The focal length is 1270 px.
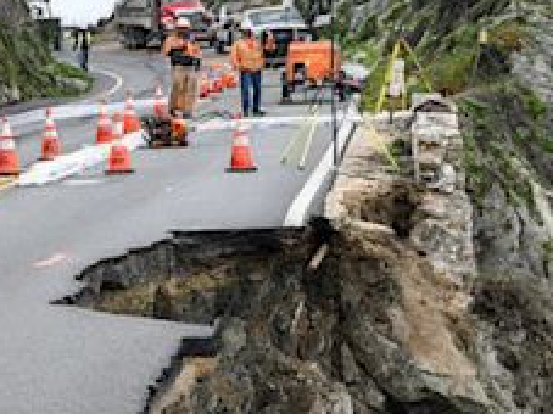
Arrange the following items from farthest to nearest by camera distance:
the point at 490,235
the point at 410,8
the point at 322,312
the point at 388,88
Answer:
the point at 410,8, the point at 388,88, the point at 490,235, the point at 322,312

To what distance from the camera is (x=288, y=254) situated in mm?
11050

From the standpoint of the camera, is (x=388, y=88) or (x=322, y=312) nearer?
(x=322, y=312)

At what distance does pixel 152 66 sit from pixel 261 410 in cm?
4790

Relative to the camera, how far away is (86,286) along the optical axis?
9.33 m

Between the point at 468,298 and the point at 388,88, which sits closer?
the point at 468,298

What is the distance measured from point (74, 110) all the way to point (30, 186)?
16.3 metres

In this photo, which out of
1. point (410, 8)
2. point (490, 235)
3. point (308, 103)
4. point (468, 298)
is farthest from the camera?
point (410, 8)

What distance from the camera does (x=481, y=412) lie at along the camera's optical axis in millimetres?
11836

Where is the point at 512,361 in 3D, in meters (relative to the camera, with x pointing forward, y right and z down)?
(14.83, 2.76, 1.81)

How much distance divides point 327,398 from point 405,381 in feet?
6.44

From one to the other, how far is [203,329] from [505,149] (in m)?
14.0

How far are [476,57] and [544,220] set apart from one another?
6446mm

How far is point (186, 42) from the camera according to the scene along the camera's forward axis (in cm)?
2382

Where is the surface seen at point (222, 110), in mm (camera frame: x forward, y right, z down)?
(28461, -1206, -2151)

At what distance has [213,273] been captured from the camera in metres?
10.5

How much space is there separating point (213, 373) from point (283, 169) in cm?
818

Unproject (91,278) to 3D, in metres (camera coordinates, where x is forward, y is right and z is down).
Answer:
(9.51, -1.40, 0.54)

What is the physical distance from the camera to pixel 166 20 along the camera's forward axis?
202 ft

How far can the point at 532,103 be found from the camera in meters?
23.9

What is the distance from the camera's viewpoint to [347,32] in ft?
177

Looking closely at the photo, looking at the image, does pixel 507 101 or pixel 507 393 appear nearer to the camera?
pixel 507 393

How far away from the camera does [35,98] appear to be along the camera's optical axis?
3890 cm
